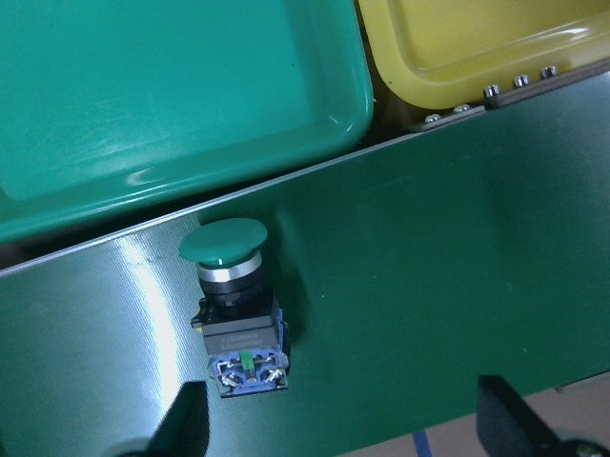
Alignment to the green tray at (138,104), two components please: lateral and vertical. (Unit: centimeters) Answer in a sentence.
The planar move that aligns the end effector with the green tray at (138,104) is 11.3 cm left and 12.0 cm up.
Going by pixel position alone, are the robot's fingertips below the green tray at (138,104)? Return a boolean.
True.
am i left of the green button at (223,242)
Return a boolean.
false
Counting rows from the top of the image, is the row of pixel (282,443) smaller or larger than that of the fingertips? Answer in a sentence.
The row number is larger for pixel (282,443).
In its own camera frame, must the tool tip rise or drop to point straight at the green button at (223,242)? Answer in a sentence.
To point right at the green button at (223,242), the image-frame shift for the gripper is up.
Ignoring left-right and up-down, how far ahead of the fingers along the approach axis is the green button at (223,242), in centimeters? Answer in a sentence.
For the fingertips to be even with the green button at (223,242), the arm must advance 3.1 cm.
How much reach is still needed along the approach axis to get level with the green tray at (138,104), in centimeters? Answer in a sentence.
The forward distance from the fingertips along the gripper's axis to the green tray at (138,104) is 11.8 cm.
